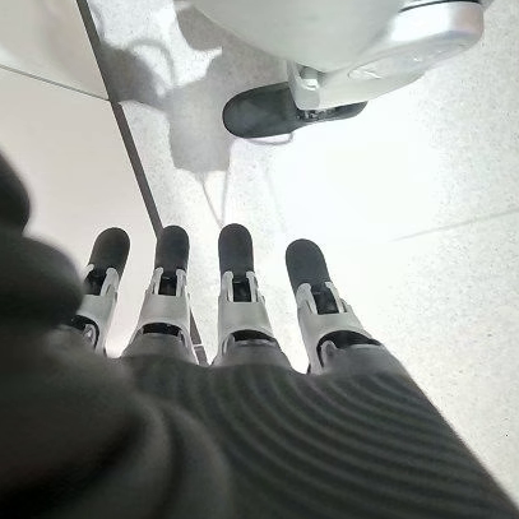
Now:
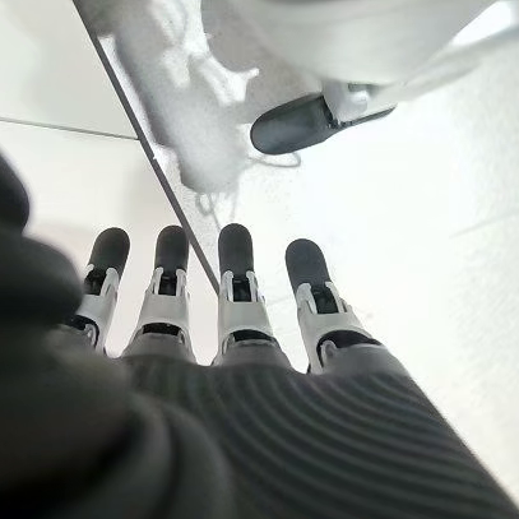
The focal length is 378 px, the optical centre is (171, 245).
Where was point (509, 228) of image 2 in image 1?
[445, 239]
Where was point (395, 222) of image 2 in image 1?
[345, 219]
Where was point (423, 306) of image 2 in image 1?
[358, 301]
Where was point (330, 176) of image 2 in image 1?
[292, 167]
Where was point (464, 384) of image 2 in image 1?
hidden
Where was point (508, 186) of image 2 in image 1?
[451, 199]
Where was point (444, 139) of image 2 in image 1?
[401, 146]
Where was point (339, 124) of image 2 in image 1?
[306, 115]
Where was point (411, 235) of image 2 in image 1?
[357, 233]
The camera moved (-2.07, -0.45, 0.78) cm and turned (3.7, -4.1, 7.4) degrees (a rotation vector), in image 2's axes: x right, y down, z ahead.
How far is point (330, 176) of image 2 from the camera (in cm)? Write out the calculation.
In image 1: (292, 167)
Lens distortion: small
With the camera's turn undone = (292, 167) rotated by (-3.7, 4.1, -7.4) degrees = (311, 174)
Parallax in x = 311 - 330 = -19 px
Pixels from centre = 311 - 171 = 140 px
Depth = (focal length * move right - pixels from centre * move ahead) / parallax = (378 * (-2.07) - 140 * 0.78) / (-19) = (-782.46 - 109.2) / (-19) = -891.66 / (-19) = 46.9 cm
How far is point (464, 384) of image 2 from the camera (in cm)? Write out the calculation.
In image 1: hidden, so can't triangulate
Depth by eye: about 47.2 cm
